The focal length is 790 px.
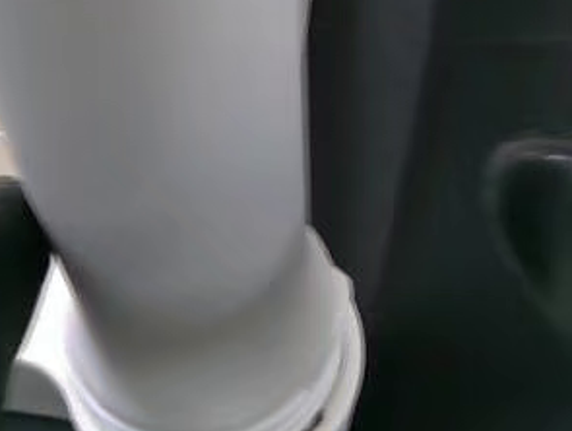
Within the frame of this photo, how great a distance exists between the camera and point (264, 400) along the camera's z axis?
0.108 meters

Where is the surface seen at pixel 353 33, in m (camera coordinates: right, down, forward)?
(0.019, -0.051, 0.221)

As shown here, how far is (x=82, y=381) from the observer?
0.356ft

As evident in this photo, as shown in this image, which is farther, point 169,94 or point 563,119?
point 563,119

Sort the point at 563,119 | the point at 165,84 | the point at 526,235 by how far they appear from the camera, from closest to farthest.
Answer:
the point at 165,84 < the point at 526,235 < the point at 563,119

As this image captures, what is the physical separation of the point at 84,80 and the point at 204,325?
3.9 cm

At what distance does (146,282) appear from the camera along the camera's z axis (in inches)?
3.53

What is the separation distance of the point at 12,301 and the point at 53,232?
0.011 meters

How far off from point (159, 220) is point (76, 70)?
0.068 ft

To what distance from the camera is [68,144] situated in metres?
0.075

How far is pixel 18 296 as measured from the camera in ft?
0.264

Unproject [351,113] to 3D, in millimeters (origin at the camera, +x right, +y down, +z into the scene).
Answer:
(17, -27, 206)

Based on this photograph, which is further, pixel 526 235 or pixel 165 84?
pixel 526 235

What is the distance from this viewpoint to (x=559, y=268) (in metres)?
0.093

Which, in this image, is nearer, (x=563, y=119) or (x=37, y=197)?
(x=37, y=197)

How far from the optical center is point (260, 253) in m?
0.092

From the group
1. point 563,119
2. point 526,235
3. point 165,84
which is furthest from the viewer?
point 563,119

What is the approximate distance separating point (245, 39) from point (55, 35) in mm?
18

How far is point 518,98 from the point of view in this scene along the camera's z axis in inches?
8.23

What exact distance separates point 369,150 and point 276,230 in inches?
4.38

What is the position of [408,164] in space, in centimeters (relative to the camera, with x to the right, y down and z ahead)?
(3.0, -1.3, 19.8)

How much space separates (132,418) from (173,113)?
5.1 cm

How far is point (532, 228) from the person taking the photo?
0.096 m
